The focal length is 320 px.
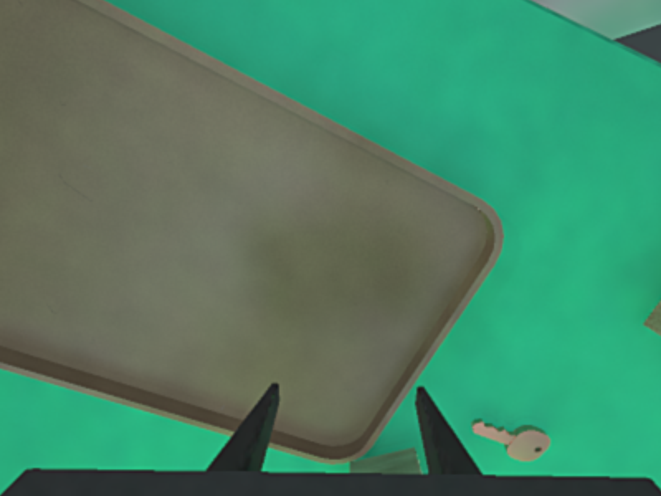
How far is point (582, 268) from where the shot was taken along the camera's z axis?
12.7 cm

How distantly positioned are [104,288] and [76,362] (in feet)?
0.133

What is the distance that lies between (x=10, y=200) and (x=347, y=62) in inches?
4.96

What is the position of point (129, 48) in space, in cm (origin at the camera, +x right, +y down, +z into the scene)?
(-6.0, -6.1, 10.6)

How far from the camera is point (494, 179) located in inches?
4.60

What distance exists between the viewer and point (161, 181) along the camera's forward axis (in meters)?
0.120

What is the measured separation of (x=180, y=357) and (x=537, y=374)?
164 millimetres

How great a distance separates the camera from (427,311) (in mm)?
133

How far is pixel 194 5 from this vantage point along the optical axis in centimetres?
10.4

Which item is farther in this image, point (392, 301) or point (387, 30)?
point (392, 301)

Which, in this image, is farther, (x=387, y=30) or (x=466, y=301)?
(x=466, y=301)

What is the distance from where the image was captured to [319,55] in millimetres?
107

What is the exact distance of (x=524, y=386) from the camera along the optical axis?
0.149 meters

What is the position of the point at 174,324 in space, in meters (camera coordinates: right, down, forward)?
(-0.063, 0.032, 0.140)

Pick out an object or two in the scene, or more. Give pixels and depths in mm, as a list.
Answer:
- tray (177, 222): 125 mm
- key (516, 440): 156 mm

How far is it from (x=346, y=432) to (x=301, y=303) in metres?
0.074

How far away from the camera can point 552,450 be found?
0.534 ft
